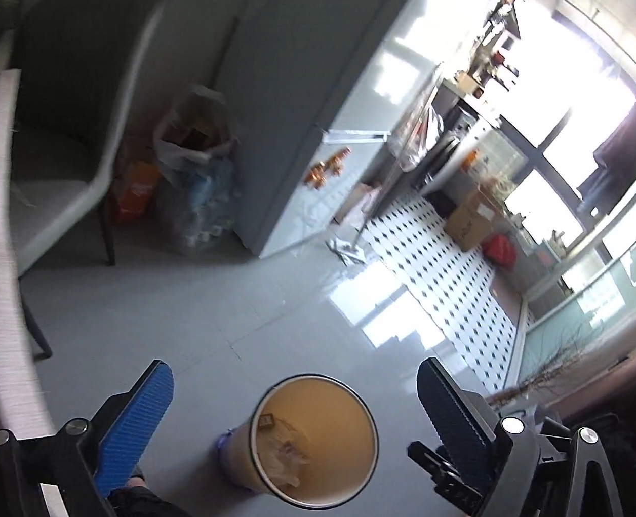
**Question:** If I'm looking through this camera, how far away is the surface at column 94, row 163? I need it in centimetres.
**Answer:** 51.5

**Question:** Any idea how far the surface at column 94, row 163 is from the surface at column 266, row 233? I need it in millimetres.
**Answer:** 652

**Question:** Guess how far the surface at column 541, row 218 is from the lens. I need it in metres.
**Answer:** 2.295

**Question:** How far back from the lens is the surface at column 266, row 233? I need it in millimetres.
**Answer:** 1089

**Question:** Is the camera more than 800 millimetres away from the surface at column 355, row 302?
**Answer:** Yes.

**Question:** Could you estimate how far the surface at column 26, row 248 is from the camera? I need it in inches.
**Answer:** 14.5

